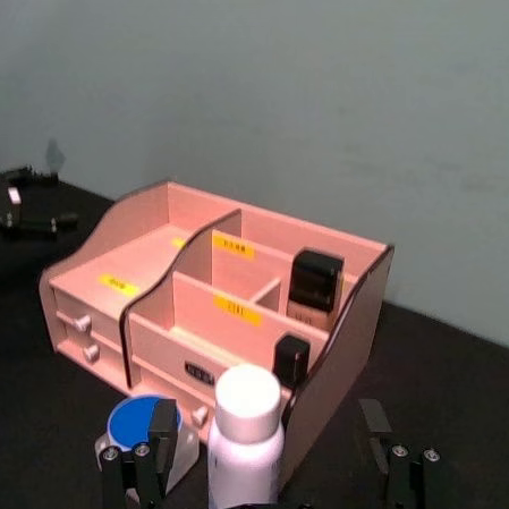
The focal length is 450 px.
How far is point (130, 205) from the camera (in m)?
0.49
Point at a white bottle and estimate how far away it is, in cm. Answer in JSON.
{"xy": [245, 444], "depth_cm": 23.5}
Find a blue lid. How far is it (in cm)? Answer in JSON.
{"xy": [129, 420], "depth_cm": 32.6}
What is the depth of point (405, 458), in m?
0.14
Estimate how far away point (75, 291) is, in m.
0.42
